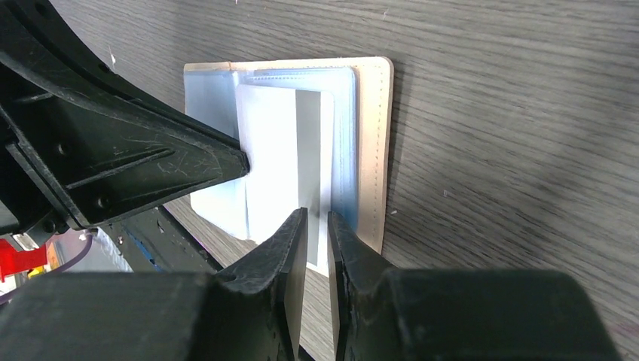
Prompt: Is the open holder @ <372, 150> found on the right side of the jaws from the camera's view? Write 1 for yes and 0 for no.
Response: 1

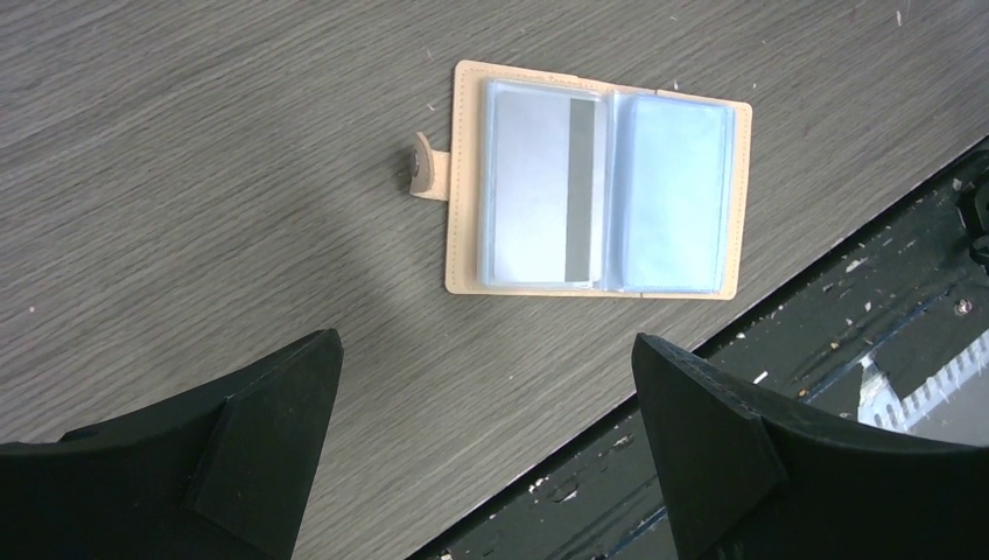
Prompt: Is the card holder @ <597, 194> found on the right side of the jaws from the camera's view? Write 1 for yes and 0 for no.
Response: 1

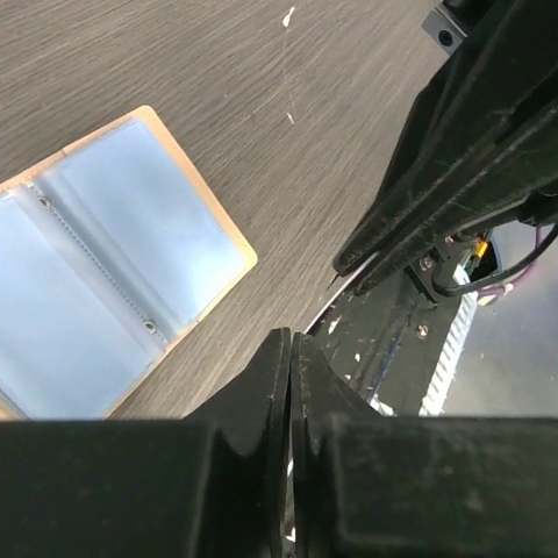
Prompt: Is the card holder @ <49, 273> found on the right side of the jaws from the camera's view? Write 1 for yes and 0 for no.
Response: 0

